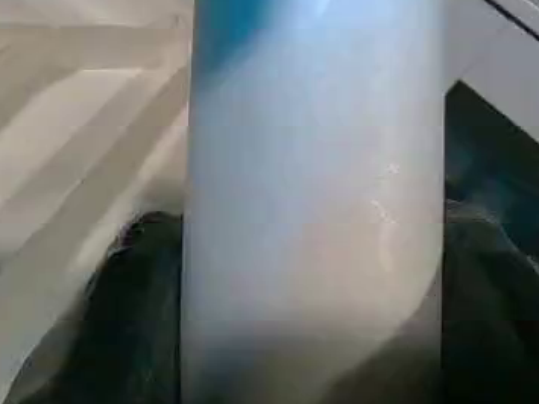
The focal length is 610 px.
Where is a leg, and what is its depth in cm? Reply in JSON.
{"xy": [315, 160], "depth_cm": 7.8}
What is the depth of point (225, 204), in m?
0.082
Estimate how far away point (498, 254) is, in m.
0.083
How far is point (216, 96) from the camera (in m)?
0.086
